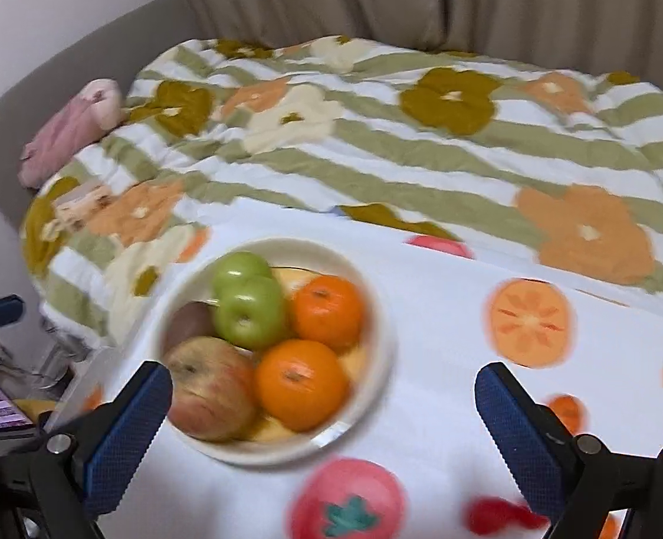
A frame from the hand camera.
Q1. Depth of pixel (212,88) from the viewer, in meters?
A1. 0.991 meters

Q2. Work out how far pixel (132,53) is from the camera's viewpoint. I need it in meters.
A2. 1.003 meters

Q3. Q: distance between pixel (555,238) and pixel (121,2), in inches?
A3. 63.2 inches

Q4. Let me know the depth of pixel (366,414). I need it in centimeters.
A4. 24.8 centimeters

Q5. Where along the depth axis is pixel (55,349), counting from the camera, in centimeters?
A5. 111.1 centimeters

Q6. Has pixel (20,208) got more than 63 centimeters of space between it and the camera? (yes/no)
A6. Yes

